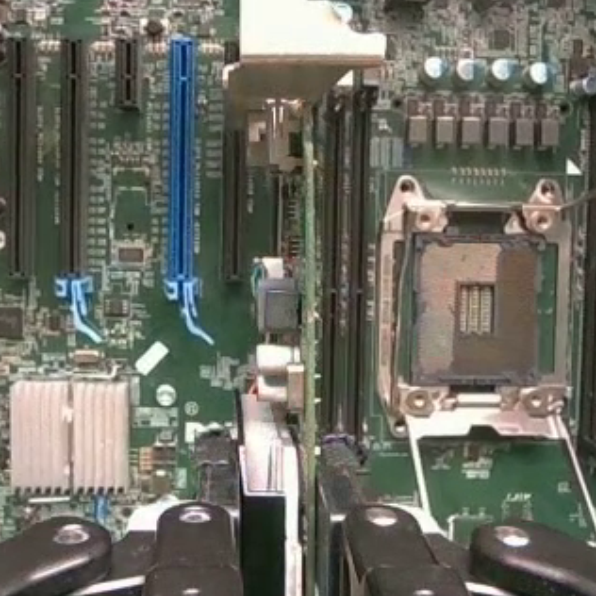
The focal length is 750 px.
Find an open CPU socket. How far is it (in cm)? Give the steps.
Position in the image: (472, 302)
Edge pixels: (469, 430), (475, 204)
Size in pixels = sqrt((475 - 469)^2 + (430 - 204)^2) = 226 px
True size: about 8.7 cm
Depth = focal length * true size / size in pixels = 750 * 8.7 / 226 = 28.9 cm
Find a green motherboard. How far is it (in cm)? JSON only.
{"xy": [119, 236], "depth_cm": 28.6}
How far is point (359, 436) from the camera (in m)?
0.290
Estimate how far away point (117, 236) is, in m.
0.286
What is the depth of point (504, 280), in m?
0.290
